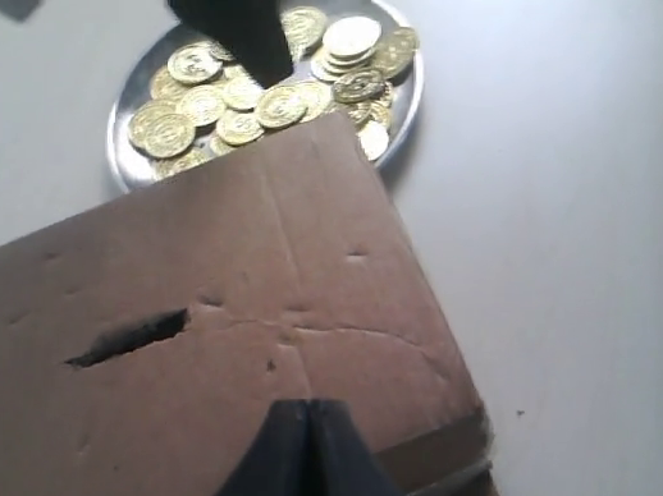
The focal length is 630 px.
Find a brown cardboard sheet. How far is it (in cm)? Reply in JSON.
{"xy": [63, 444], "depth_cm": 20.9}
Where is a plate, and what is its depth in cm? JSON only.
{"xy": [132, 171], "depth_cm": 40.2}
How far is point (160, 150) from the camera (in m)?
0.407
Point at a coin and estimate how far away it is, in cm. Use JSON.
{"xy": [191, 64], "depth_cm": 43.6}
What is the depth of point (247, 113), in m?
0.408
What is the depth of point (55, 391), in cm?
21.9
